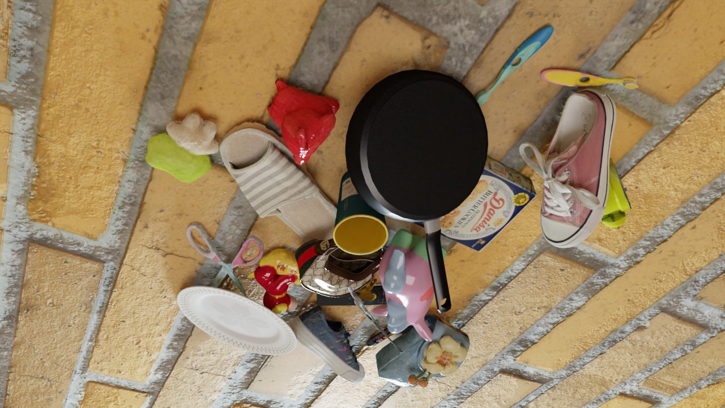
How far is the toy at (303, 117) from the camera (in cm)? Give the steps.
Opposite edges: (324, 95), (299, 165)
Real size across the line of sight ≈ 9.6 cm
Size in the image = √((324 − 299)² + (165 − 95)²) = 74 px
Focal length ≈ 520 px
Distance = focal length × real size ÷ size in the image = 520 × 9.6 ÷ 74 = 67.5 cm
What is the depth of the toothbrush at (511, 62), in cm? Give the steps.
Opposite edges: (476, 100), (551, 25)
Real size across the line of sight ≈ 14.0 cm
Size in the image = √((551 − 476)² + (100 − 25)²) = 106 px
Distance = focal length × real size ÷ size in the image = 520 × 14.0 ÷ 106 = 68.7 cm
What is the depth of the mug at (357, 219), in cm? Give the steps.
Opposite edges: (346, 172), (346, 253)
Real size across the line of sight ≈ 12.0 cm
Size in the image = 253 − 172 = 81 px
Distance = focal length × real size ÷ size in the image = 520 × 12.0 ÷ 81 = 77.0 cm
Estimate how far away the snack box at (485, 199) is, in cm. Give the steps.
Opposite edges: (516, 170), (461, 244)
Real size across the line of sight ≈ 14.5 cm
Size in the image = √((516 − 461)² + (244 − 170)²) = 92 px
Distance = focal length × real size ÷ size in the image = 520 × 14.5 ÷ 92 = 82.0 cm
